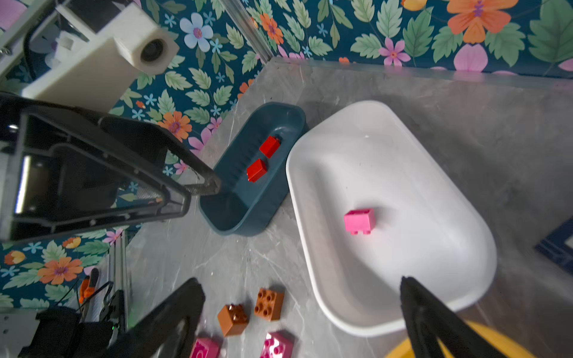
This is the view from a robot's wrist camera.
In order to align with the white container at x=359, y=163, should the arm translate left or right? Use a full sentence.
Compared with the jaws, the white container at x=359, y=163 is off to the right.
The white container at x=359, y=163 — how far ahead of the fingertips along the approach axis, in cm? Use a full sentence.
The approach-axis offset between the TCP and the white container at x=359, y=163 is 23 cm.
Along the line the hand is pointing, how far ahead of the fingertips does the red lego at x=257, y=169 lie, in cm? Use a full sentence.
To be level with the red lego at x=257, y=169, the gripper must still advance 32 cm.
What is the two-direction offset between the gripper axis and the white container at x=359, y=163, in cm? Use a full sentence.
The alignment correction needed for the white container at x=359, y=163 in the end effector's frame is 10 cm right and 4 cm down.
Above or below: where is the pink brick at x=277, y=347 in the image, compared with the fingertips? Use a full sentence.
The pink brick at x=277, y=347 appears below the fingertips in the image.
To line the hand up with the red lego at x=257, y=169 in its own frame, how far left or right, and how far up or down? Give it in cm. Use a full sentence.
To line the gripper up with the red lego at x=257, y=169 in its own frame, it should move 8 cm left and 9 cm down.
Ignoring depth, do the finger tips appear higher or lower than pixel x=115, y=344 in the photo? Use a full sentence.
The finger tips are higher in the photo.
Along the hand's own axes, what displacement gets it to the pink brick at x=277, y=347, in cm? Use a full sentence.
In the end effector's own frame, reaching the pink brick at x=277, y=347 takes a move of 2 cm left, 20 cm down and 7 cm forward.
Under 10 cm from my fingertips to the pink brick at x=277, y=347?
no
